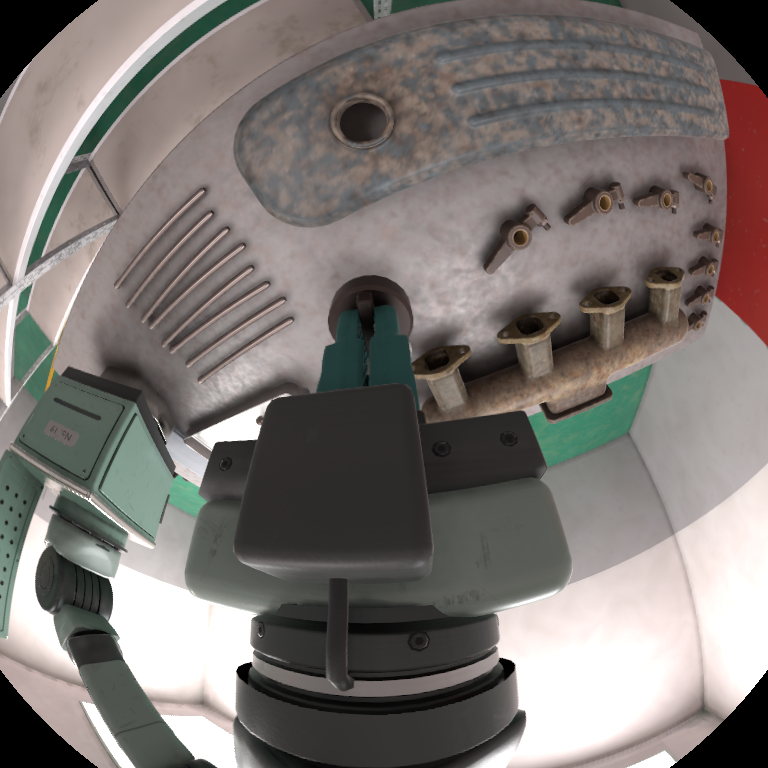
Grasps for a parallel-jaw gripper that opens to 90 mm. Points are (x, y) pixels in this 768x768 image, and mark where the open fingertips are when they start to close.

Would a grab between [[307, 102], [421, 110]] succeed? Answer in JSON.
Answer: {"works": true}

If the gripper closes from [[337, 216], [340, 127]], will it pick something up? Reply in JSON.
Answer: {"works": false, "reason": "finger_hits_object"}

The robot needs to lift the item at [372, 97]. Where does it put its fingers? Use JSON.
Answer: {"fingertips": [[318, 134], [408, 112]]}

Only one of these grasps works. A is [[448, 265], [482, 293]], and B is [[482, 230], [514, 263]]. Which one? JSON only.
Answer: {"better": "B", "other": "misses"}

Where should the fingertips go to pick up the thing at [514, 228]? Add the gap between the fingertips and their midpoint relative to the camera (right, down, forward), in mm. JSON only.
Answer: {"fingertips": [[495, 217], [519, 252]], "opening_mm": 49, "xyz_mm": [129, -154, 253]}

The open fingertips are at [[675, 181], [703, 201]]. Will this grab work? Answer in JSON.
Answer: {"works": false, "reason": "slips"}

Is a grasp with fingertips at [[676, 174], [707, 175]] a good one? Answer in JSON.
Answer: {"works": true}

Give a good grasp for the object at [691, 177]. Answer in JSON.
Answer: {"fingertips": [[690, 190], [696, 163]]}

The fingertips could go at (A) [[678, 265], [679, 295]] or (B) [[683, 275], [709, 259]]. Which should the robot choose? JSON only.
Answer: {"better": "B", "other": "misses"}

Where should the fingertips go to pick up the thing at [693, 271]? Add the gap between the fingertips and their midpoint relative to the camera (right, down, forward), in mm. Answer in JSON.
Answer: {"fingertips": [[698, 278], [700, 251]], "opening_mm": 53, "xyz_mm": [514, -193, 233]}

